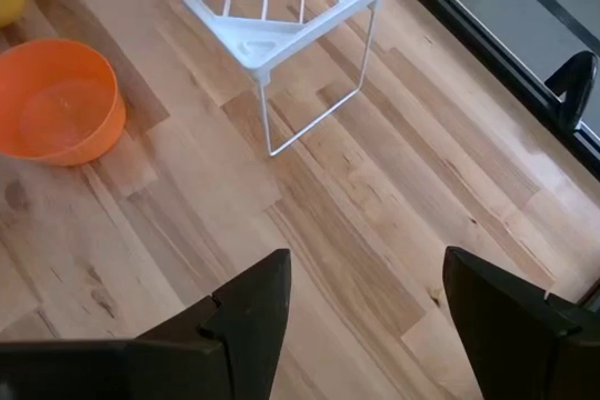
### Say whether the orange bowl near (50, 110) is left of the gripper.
Yes.

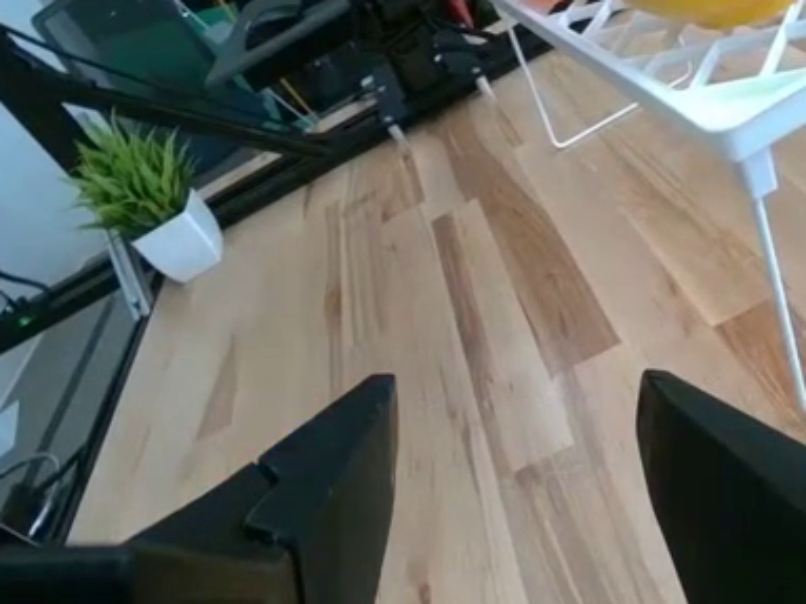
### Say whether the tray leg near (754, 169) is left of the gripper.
No.

